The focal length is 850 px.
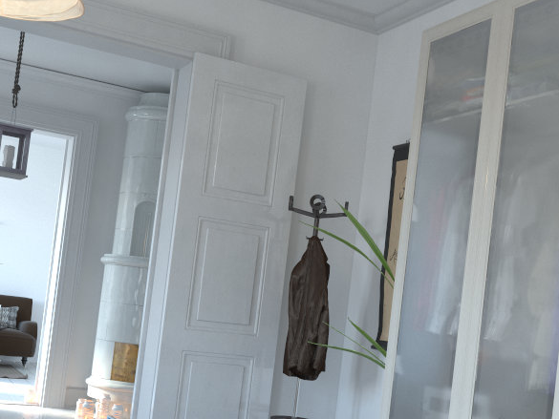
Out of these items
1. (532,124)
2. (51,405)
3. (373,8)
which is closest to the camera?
(373,8)

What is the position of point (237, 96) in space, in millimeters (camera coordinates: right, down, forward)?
(-226, -606, 4666)

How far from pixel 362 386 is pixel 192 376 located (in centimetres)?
96

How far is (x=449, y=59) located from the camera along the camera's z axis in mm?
6247

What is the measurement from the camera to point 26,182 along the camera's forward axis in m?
11.1

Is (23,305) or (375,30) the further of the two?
(23,305)

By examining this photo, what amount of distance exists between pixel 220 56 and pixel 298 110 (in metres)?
0.52

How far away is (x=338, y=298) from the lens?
195 inches

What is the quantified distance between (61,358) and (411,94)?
13.2 ft

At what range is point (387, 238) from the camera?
4654 millimetres

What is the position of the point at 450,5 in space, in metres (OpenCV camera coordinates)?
(0.90, -1.07, 4.53)

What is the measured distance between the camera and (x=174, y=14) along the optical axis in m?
4.63

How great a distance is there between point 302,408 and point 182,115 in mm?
1791

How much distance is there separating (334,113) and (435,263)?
4.27 feet

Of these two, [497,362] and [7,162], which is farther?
[7,162]

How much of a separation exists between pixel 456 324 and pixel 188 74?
231cm

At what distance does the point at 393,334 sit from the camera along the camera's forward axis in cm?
317

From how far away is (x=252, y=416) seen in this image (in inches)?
181

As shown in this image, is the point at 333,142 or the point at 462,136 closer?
the point at 333,142

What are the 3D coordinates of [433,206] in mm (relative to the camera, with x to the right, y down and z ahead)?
(1067, -19, 5865)

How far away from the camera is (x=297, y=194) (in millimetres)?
4885

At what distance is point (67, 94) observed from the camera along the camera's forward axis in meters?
7.40

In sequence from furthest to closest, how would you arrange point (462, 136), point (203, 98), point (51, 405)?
point (51, 405), point (462, 136), point (203, 98)
